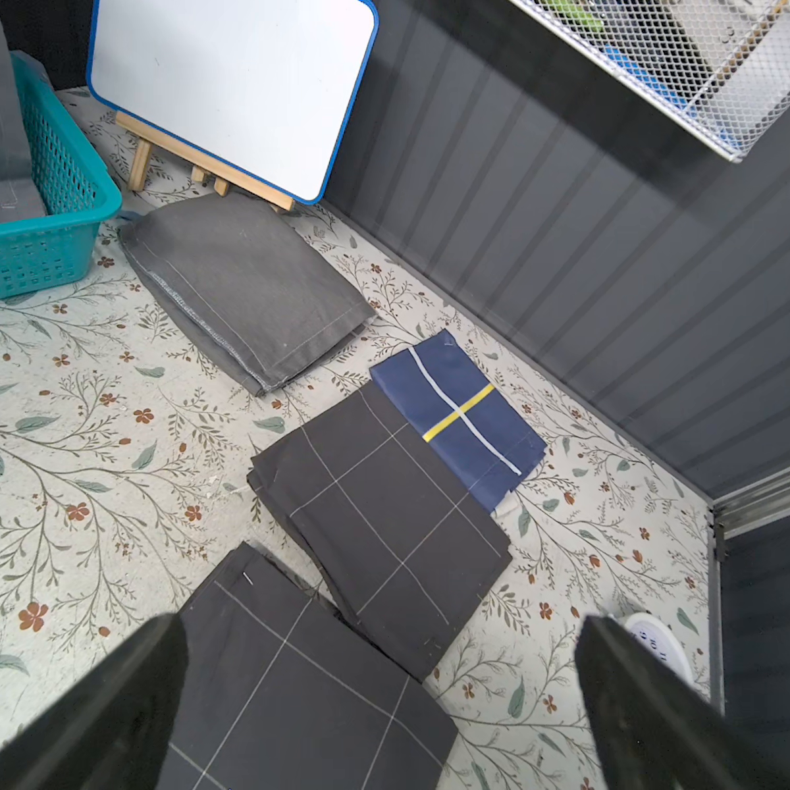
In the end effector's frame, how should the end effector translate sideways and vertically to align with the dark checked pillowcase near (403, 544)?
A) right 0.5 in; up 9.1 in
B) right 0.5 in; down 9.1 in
B
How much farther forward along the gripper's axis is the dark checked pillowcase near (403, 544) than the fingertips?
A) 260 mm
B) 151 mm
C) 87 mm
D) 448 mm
A
